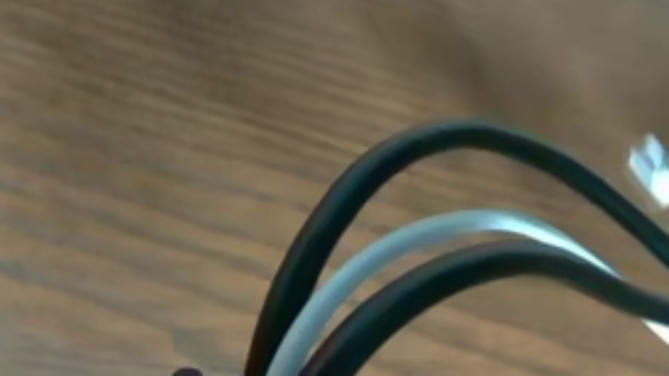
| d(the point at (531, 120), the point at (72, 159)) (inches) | 8 |
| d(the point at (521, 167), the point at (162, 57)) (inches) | 6 |
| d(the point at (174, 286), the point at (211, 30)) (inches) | 4 |
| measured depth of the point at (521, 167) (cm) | 35 |
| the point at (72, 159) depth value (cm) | 26 |
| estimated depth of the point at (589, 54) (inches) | 15 |
